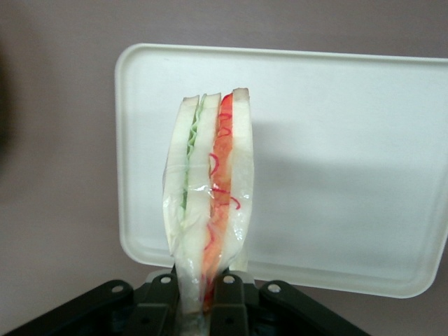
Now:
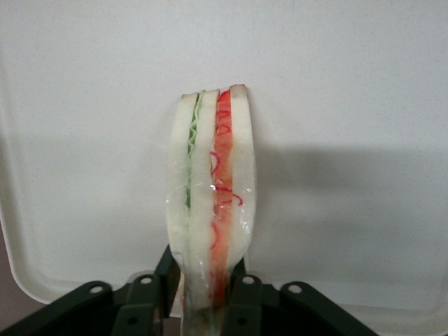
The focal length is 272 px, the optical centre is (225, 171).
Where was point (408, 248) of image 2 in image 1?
[398, 236]
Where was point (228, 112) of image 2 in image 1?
moved
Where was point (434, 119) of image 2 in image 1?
[418, 154]
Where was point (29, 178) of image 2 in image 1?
[144, 175]
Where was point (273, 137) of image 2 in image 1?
[314, 159]
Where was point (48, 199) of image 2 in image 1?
[155, 190]
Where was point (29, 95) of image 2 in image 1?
[155, 121]
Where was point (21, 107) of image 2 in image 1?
[147, 128]
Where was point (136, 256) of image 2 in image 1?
hidden
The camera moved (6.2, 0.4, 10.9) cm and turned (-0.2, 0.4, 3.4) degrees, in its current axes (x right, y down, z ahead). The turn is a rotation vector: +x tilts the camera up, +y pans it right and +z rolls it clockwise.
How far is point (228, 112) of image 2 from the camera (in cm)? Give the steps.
Match in image 1: it moved, so can't triangulate
Depth ≈ 16.6 cm
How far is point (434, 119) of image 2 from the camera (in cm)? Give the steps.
Match in image 1: (418, 154)
Lens distortion: small
Without the rotation = (418, 154) rotated by (0.2, -0.4, -3.4) degrees = (414, 142)
Disparity in y = 142 - 119 = 23 px
Pixels from centre = 142 - 171 = -29 px
Depth = (focal length · move down - pixels from centre · move ahead) / disparity = (272 · 0.4 - (-29) · 10.9) / 23 = (108.8 - (-316.1)) / 23 = 424.9 / 23 = 18.5 cm
